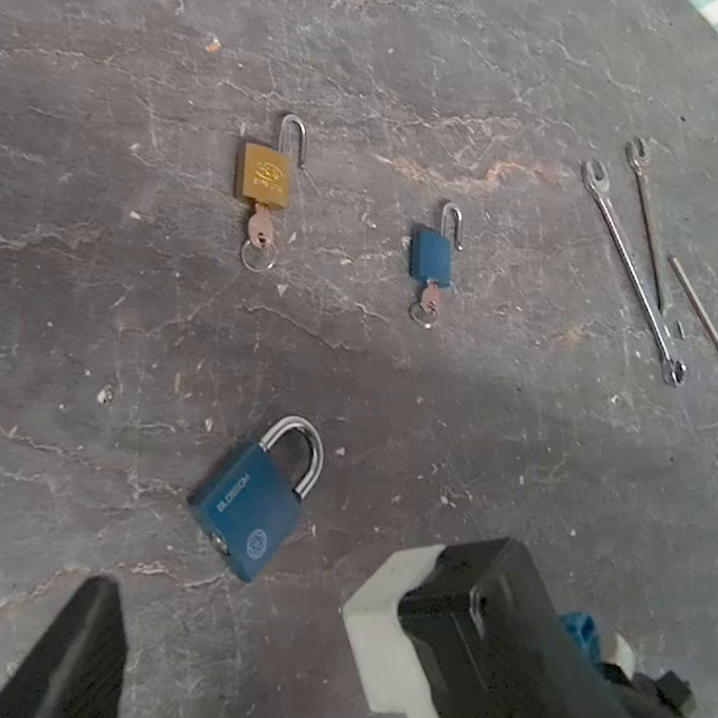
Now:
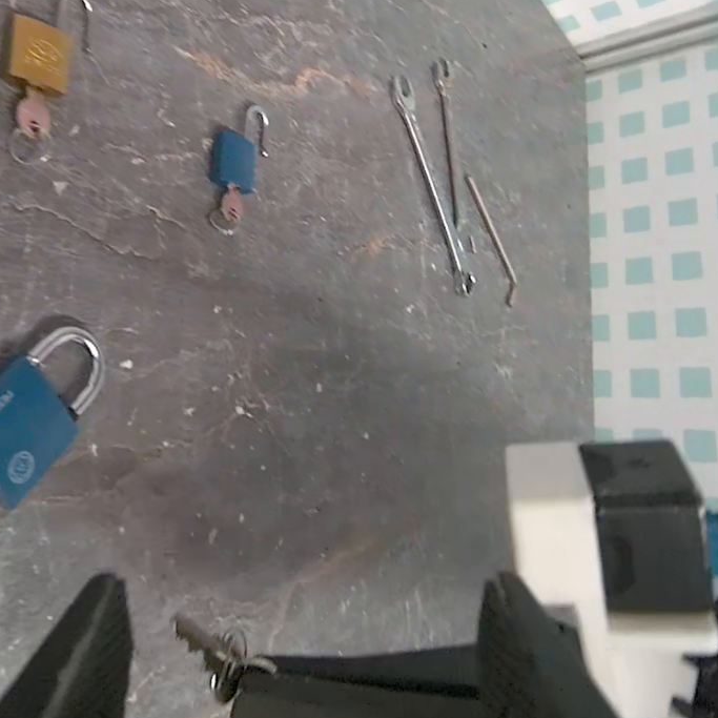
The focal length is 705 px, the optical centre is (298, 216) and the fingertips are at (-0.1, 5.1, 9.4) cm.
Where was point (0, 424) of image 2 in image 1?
[239, 503]
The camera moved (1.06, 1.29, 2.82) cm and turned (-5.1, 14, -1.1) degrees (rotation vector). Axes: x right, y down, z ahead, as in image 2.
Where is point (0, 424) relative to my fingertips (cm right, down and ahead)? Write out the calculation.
Same point in image 1: (239, 503)
Lens distortion: small
With the camera's turn undone = (239, 503) rotated by (5.1, -14, 1.1) degrees = (58, 442)
Shift in x = 58 - 0 = 58 px
Pixels from centre = 58 - 298 = -240 px
Depth = (focal length × move right - pixels from centre × move ahead) / shift = (705 × 1.06 - (-240) × 2.82) / 58 = (747.3 - (-676.8)) / 58 = 1424.1 / 58 = 24.6 cm
Right of the camera ≈ -10.4 cm
Down from the camera ≈ 6.8 cm
Offset = (right, down, depth) - fingertips = (-10.4, 6.8, 24.6) - (-0.1, 5.1, 9.4) = (-10.3, 1.7, 15.2) cm
Is that point where the fingertips would close? no
